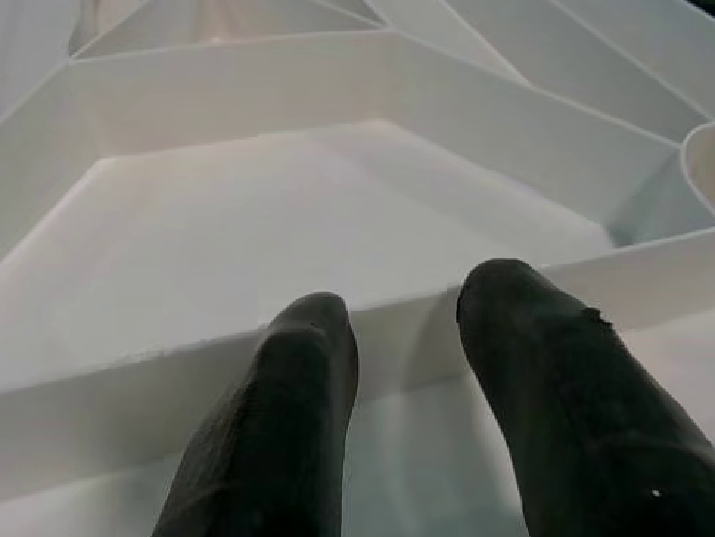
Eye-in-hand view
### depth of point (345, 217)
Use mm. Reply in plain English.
It's 172 mm away.

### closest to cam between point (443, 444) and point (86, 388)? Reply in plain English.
The nearer one is point (86, 388).

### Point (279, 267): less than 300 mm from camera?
yep

